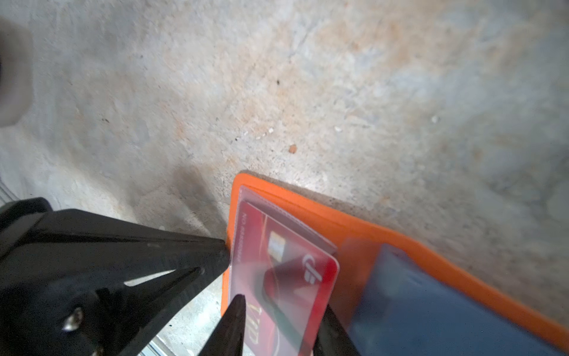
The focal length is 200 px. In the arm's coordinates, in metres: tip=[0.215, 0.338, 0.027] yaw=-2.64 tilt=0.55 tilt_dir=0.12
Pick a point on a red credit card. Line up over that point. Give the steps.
Red credit card: at (283, 271)
Going straight down, the gripper lands at: (272, 306)
Offset right in the image ≈ 0.005 m
Offset up in the image ≈ 0.020 m
Image right, in the arm's axes = (cos(yaw), sin(yaw)) = (cos(-2.64), sin(-2.64)) = (-0.877, -0.481)
Image up, in the arm's axes = (-sin(yaw), cos(yaw)) = (0.481, -0.877)
Move = offset right * image right + offset up * image up = 0.005 * (-0.877, -0.481) + 0.020 * (0.481, -0.877) = (0.005, -0.020) m
Target = tip + move = (0.215, 0.338) + (0.005, -0.020) = (0.220, 0.318) m
Distance to move = sqrt(0.005^2 + (-0.020)^2) = 0.021 m
Lined up before the move (within 0.02 m)? 0.021 >= 0.02, so no
